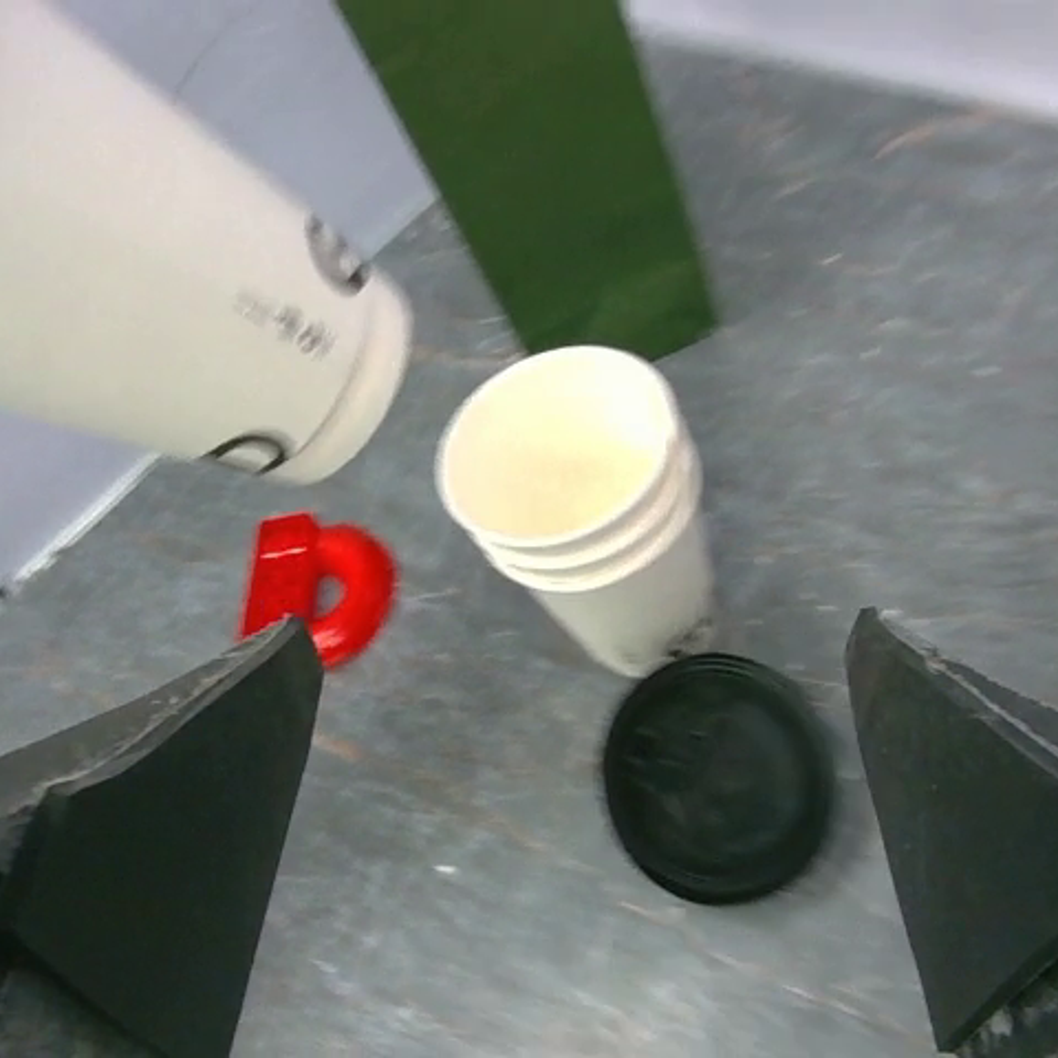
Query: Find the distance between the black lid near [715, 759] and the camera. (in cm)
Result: approximately 38.0 centimetres
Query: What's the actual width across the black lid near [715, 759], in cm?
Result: approximately 8.8 centimetres
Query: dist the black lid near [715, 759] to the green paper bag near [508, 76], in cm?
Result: approximately 29.9 centimetres
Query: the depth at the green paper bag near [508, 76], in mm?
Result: approximately 405 millimetres
